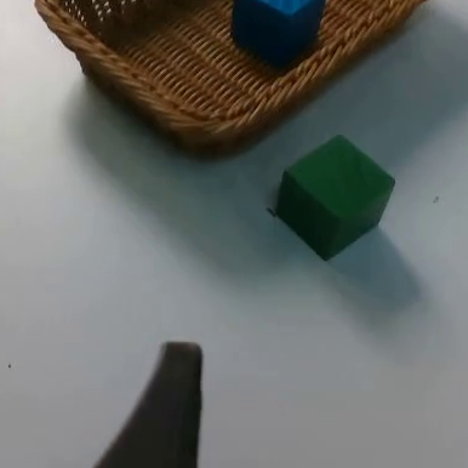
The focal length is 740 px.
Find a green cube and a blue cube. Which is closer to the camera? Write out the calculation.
Green cube: at (335, 195), depth ≈ 44.3 cm
Blue cube: at (278, 11), depth ≈ 51.8 cm
Depths: 44.3 < 51.8
Closer to the camera: green cube
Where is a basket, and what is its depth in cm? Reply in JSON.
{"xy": [146, 86], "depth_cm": 46.8}
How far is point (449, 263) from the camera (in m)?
0.477
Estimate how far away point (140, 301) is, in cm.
45.4
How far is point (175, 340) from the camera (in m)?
0.440
